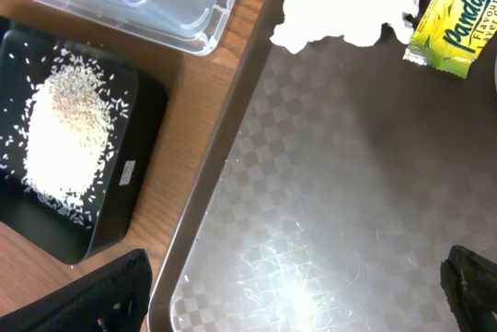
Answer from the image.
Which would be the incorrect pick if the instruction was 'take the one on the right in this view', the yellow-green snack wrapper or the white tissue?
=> The white tissue
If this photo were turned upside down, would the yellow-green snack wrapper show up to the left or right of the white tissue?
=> Left
